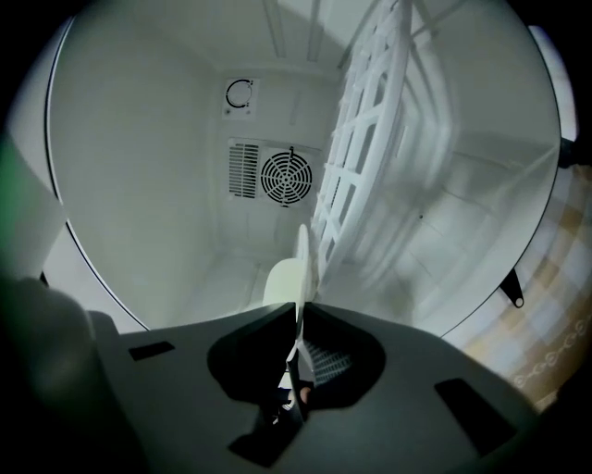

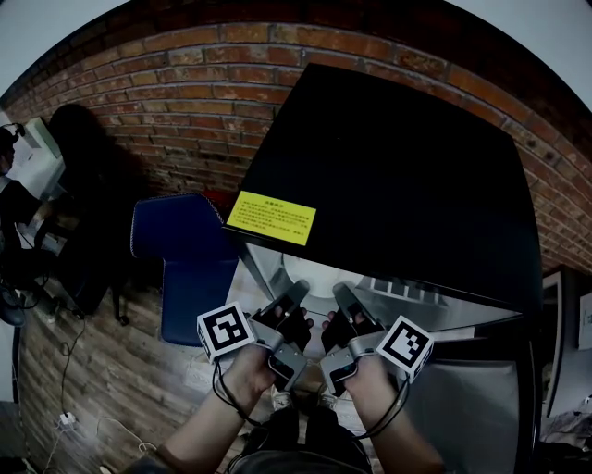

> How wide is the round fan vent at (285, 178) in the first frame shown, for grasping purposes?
3.1 inches.
